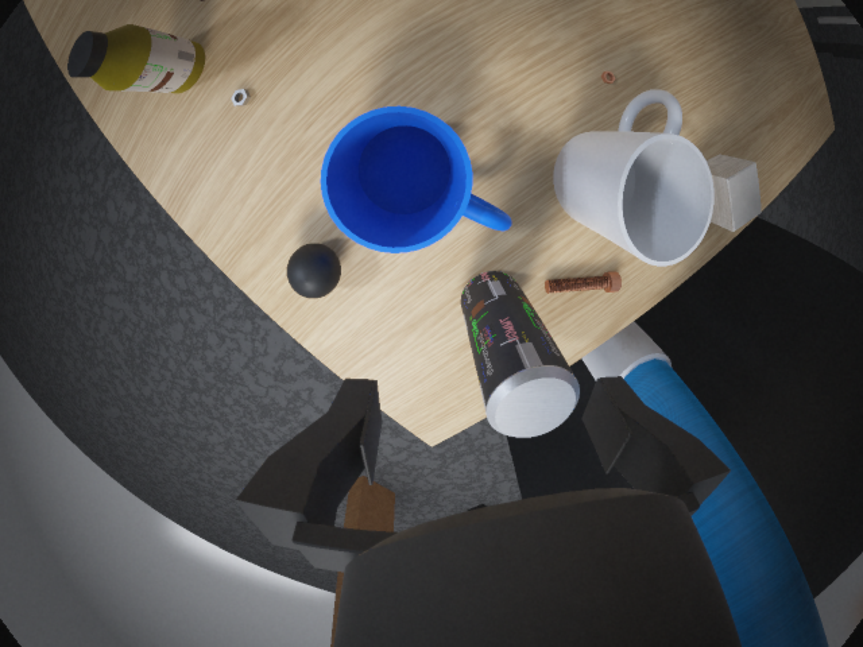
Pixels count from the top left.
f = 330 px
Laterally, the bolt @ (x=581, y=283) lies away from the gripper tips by 4.2 in to the right.
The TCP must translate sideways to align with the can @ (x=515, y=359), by 0.9 in to the right.
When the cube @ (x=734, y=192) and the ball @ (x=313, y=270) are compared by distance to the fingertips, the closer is the ball.
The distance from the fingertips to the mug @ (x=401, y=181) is 7.0 in.
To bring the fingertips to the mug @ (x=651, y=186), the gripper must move 6.0 in to the right, 2.9 in up and 5.7 in forward.
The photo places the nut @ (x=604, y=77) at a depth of 6.9 in.
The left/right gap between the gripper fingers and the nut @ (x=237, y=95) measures 6.7 in to the left.
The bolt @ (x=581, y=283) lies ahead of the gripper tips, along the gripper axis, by 6.3 in.
